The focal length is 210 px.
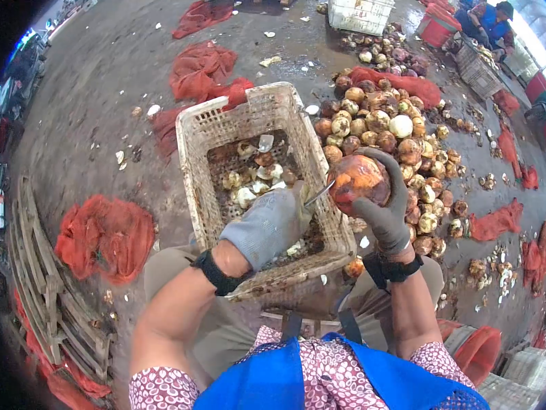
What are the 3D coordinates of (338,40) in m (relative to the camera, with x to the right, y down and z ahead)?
(0.346, -0.952, 0.886)

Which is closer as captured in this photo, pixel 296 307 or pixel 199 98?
pixel 296 307

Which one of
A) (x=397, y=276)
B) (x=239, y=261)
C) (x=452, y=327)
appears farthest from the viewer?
(x=452, y=327)

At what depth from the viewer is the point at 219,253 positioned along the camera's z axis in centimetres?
25.2

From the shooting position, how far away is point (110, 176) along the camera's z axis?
0.800 metres

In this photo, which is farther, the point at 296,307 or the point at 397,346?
the point at 296,307

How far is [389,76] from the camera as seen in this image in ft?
2.524

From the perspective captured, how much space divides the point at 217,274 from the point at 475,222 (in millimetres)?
1186

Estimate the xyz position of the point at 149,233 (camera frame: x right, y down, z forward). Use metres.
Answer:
(-0.492, 0.113, 0.723)

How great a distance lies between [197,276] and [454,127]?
1.385m

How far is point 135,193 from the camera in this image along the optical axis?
782 mm

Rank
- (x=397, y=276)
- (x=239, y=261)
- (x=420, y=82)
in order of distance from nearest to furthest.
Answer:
(x=239, y=261) < (x=397, y=276) < (x=420, y=82)

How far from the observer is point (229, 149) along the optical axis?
2.544ft

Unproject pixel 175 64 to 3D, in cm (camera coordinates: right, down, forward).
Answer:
(-57.8, -79.0, 89.9)

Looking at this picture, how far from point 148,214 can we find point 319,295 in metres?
0.734

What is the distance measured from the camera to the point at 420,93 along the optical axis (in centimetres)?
75.8

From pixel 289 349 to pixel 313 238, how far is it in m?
0.493

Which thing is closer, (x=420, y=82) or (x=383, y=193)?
(x=383, y=193)

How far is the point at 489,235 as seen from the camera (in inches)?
26.87

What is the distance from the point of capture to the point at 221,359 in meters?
0.272

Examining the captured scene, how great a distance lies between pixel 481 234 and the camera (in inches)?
26.85

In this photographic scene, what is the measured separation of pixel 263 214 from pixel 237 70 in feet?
3.089

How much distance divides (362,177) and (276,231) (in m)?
0.129
